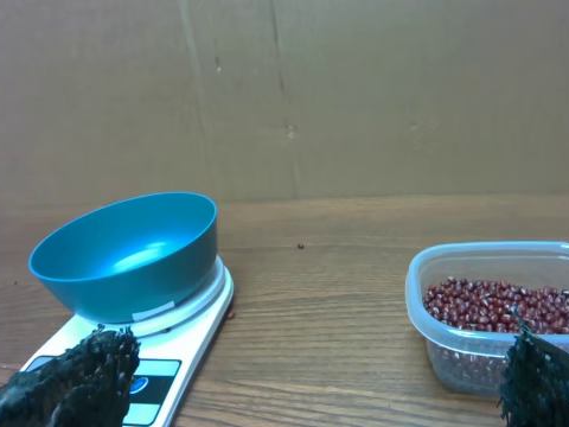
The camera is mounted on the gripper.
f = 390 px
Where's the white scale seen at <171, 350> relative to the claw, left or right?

left

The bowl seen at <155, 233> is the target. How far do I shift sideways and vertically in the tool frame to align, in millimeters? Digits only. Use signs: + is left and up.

+198, -136

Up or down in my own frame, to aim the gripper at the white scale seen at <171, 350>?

down

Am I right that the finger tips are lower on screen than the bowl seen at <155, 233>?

yes

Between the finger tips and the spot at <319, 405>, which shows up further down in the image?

the spot at <319, 405>

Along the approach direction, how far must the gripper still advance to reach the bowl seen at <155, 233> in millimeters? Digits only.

321

